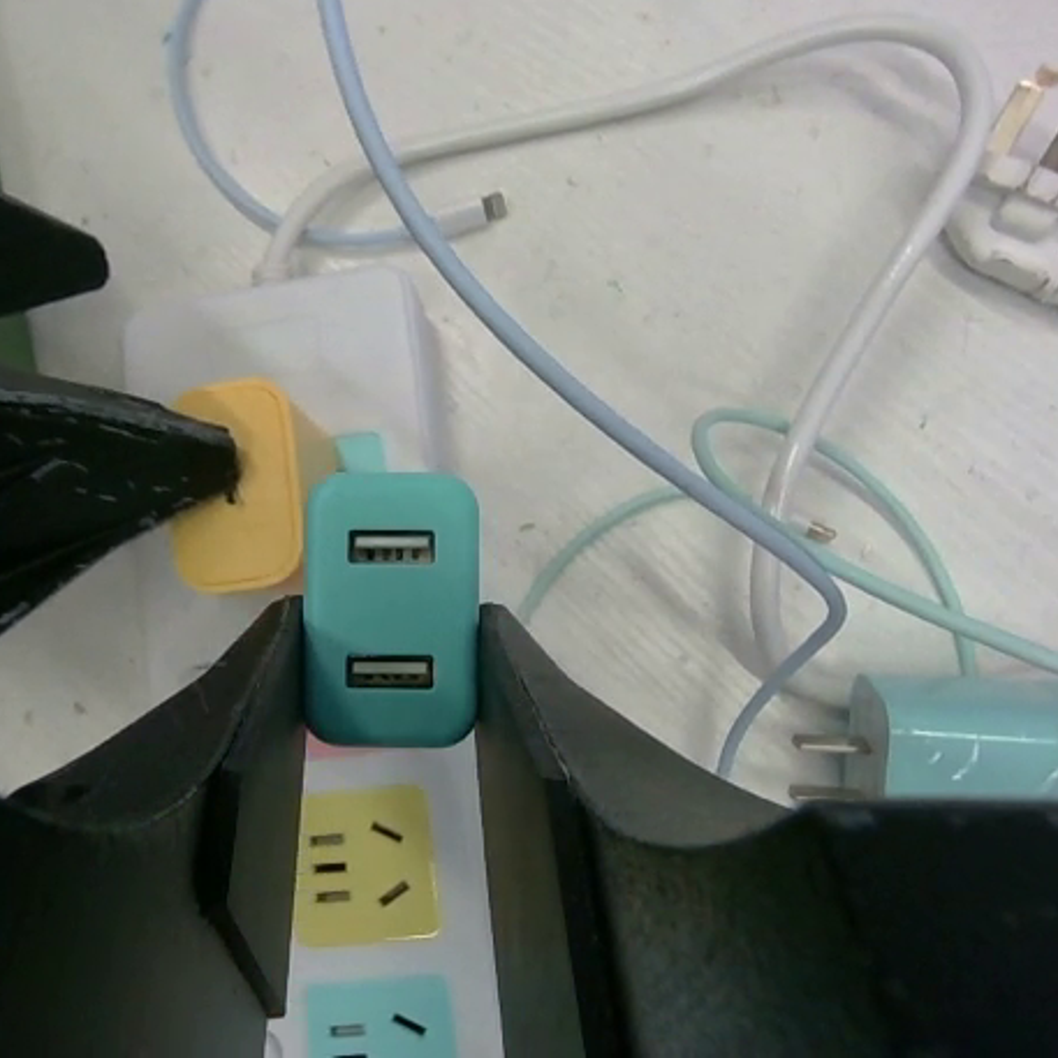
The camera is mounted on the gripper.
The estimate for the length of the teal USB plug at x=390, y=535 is 1.5 inches.
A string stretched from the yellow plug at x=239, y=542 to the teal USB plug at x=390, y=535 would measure 2.1 inches.
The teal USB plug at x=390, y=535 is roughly 1.0 inches across.
